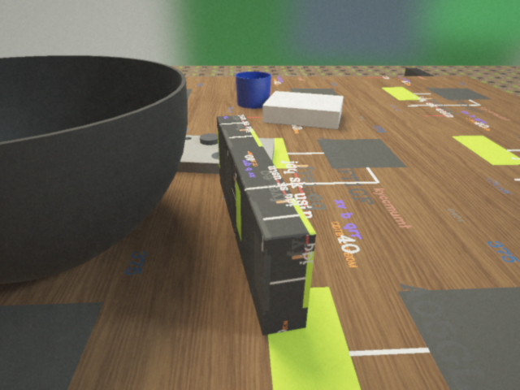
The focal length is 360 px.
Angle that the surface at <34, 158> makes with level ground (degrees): 89
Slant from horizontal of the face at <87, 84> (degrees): 85
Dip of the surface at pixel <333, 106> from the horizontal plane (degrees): 0
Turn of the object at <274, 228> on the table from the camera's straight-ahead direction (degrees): 13
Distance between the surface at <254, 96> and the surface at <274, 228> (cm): 46.3
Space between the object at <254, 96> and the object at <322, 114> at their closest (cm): 1.2
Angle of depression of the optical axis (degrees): 30
